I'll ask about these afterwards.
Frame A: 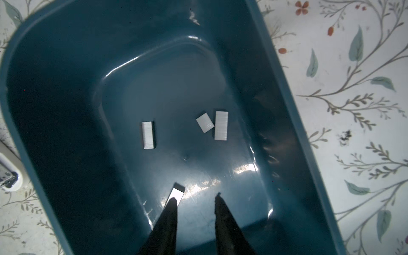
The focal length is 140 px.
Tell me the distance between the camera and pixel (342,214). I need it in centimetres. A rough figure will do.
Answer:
roughly 15cm
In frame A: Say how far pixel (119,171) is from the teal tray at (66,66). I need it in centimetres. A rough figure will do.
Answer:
roughly 10cm
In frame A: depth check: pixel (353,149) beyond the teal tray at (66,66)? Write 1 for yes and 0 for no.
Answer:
1
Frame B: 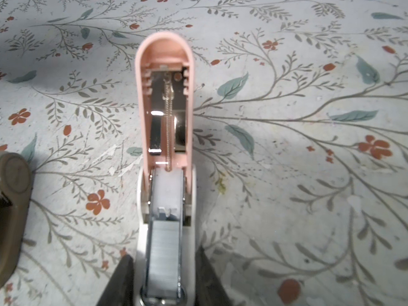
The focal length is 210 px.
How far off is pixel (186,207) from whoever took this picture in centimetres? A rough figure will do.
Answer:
roughly 10cm
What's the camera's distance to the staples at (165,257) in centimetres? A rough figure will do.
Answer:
roughly 9cm
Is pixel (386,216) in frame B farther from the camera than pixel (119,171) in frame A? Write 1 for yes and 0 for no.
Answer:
0
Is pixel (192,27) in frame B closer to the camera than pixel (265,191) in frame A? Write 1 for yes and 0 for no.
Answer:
0
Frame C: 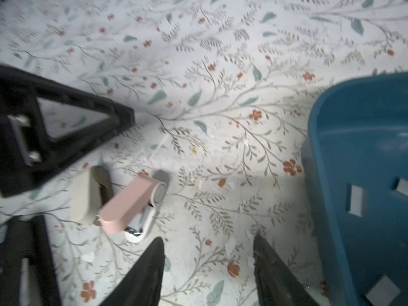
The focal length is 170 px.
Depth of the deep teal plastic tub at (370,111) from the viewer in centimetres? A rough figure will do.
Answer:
roughly 16cm
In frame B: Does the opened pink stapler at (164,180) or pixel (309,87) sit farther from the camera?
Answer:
pixel (309,87)
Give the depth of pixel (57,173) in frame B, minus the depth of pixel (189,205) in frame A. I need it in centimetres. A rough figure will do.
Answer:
-3cm
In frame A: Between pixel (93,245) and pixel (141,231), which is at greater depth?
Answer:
pixel (141,231)
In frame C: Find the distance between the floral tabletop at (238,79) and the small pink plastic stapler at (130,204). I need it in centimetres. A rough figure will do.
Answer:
roughly 21cm
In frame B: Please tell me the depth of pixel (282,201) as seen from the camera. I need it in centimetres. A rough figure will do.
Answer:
roughly 12cm
